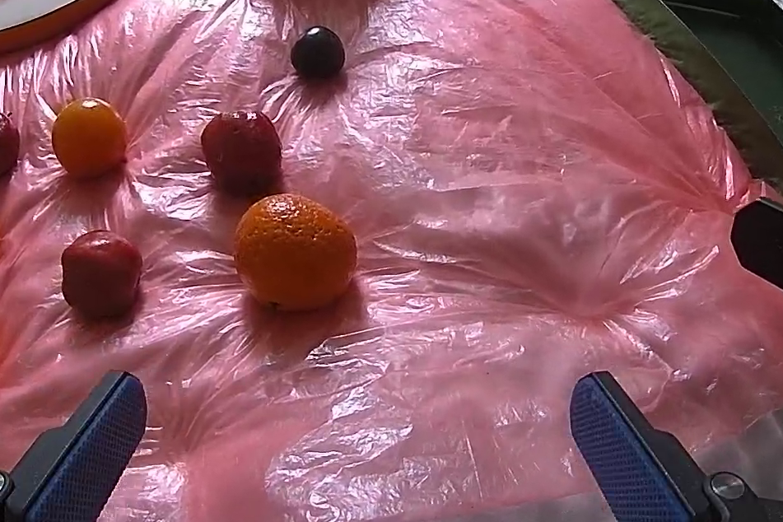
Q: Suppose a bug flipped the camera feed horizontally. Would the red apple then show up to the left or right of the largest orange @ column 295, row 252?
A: right
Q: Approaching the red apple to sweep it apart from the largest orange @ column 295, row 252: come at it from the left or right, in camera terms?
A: right
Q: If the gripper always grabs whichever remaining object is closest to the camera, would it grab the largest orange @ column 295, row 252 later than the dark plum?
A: no
